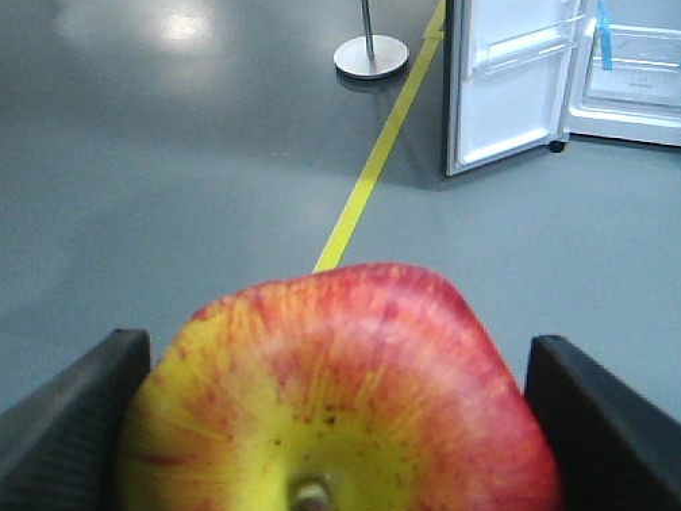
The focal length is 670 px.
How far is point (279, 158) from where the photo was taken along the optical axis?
6.760 feet

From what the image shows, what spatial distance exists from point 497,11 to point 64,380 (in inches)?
62.43

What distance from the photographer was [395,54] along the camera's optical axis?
2.359 meters

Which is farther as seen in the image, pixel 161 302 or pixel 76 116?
pixel 76 116

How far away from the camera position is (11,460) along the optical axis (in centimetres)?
7.9

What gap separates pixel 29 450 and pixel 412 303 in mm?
55

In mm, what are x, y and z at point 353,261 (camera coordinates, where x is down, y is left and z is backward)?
(15, -32, -1699)

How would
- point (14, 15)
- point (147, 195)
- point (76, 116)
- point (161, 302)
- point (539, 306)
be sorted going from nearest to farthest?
point (539, 306) < point (161, 302) < point (147, 195) < point (76, 116) < point (14, 15)

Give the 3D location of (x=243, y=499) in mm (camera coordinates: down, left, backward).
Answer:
(35, 14, -99)

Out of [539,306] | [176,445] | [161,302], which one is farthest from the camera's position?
[161,302]

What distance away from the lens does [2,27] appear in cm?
287.6

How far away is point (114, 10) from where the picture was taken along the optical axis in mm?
2919

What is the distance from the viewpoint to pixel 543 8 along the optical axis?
5.159 feet

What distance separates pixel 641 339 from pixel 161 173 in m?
1.420

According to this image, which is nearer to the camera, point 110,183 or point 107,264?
point 107,264

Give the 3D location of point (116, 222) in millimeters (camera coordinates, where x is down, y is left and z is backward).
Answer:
(-96, 645, -1931)

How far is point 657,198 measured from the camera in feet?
5.887

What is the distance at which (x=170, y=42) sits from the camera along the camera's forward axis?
2.660m

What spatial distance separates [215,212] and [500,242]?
2.629 feet

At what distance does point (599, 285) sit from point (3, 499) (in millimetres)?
1668

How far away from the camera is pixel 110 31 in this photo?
277.6cm

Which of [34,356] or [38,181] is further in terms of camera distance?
[38,181]
